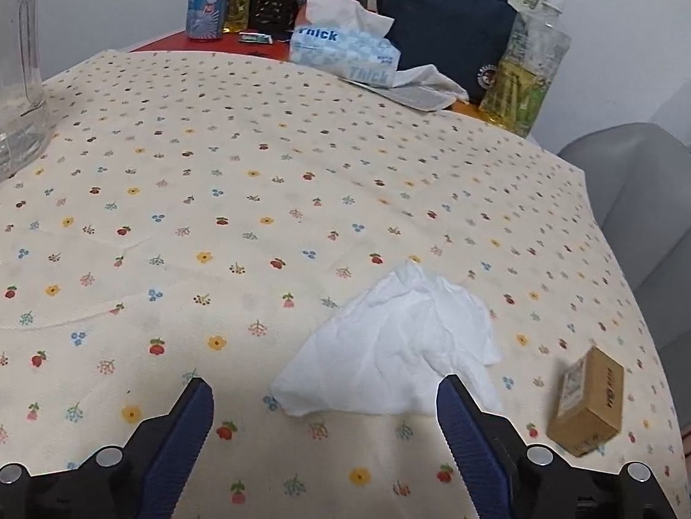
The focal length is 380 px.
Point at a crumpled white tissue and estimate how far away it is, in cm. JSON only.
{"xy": [396, 346], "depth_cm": 15.2}
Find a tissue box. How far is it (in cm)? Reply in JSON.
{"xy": [342, 50], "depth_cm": 40.0}
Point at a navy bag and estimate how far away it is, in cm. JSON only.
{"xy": [445, 35], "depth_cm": 45.2}
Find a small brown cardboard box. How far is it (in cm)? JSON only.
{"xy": [588, 401], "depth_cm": 13.2}
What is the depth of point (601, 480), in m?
0.062
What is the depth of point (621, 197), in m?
0.462
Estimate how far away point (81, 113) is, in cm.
27.3
